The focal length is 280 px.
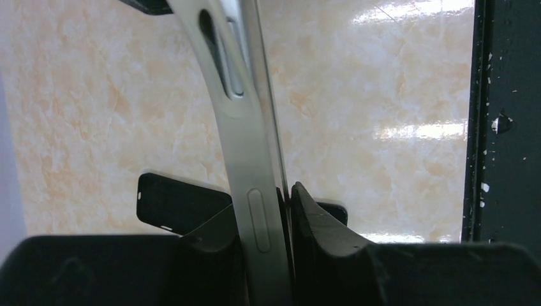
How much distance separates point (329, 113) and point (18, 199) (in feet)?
1.940

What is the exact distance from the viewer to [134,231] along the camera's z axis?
43.3 centimetres

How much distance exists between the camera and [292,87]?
1.077ft

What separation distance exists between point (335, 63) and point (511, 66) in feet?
0.546

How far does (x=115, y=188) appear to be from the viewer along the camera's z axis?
1.421 feet

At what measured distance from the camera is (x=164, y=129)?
390 millimetres

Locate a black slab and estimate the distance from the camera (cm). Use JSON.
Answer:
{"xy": [172, 204], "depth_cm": 39.8}

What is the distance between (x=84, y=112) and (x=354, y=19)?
41.8 centimetres

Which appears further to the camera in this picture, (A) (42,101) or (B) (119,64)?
(A) (42,101)

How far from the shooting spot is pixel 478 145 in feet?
0.914

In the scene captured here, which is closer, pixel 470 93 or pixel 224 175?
pixel 470 93

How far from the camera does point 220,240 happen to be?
0.073 meters

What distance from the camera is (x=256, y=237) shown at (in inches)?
2.80

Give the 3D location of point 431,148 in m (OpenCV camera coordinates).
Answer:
(0.167, -0.005, 0.293)

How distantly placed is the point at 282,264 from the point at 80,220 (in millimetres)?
525

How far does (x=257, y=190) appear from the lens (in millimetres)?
69

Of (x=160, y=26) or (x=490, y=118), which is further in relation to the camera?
(x=160, y=26)

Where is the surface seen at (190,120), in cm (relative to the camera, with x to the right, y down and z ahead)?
(-11.5, -4.5, 37.6)
